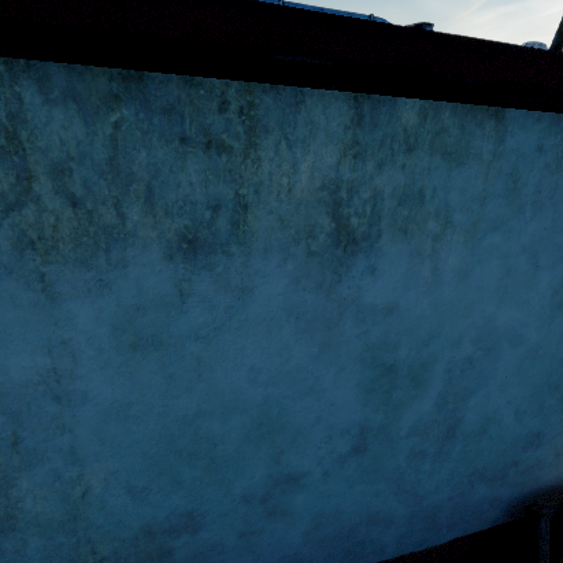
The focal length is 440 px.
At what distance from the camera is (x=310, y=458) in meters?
2.62

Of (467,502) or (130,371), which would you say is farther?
(467,502)

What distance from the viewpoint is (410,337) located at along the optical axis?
95.9 inches

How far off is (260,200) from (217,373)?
2.90ft

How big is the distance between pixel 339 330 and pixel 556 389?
74.4 inches

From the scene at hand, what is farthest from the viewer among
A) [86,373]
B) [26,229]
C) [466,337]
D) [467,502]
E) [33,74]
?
[467,502]

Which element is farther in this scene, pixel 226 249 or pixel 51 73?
pixel 226 249

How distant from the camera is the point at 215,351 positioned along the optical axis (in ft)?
7.10

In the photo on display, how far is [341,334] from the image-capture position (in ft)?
7.58

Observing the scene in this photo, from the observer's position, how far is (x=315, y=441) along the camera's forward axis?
2.57m

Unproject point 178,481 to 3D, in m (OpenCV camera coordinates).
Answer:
(-0.53, 1.05, 2.43)

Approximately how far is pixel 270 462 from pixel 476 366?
138cm

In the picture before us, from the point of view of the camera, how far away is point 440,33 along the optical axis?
171cm

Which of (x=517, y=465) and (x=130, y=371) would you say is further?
(x=517, y=465)

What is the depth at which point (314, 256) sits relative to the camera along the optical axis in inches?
82.0

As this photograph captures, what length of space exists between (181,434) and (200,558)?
945 millimetres

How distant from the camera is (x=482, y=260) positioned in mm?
2347

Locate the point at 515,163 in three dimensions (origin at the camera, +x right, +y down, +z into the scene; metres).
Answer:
(1.22, -0.62, 2.14)

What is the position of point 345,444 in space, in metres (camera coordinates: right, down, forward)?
(0.40, 0.98, 2.65)

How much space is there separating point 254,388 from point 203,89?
1.43 m

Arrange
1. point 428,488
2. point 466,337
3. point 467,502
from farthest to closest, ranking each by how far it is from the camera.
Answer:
1. point 467,502
2. point 428,488
3. point 466,337

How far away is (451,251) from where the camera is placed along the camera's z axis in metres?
2.27

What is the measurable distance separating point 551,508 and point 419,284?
254cm
